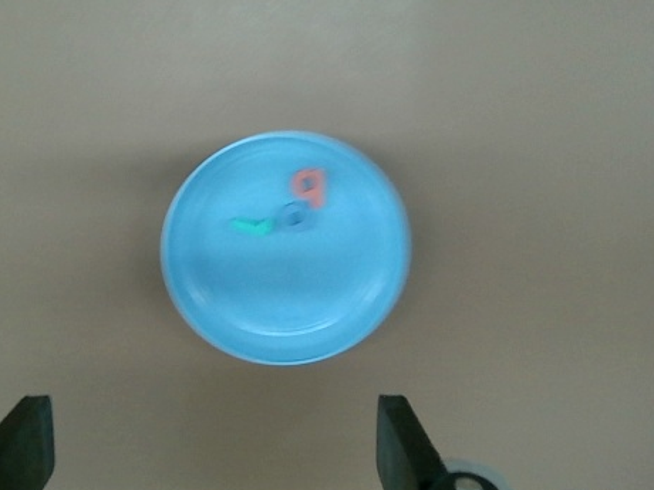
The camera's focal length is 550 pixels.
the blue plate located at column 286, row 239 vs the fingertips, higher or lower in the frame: Higher.
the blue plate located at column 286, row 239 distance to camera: 46.3 centimeters.
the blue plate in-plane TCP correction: 3.9 centimeters right, 0.2 centimeters up.
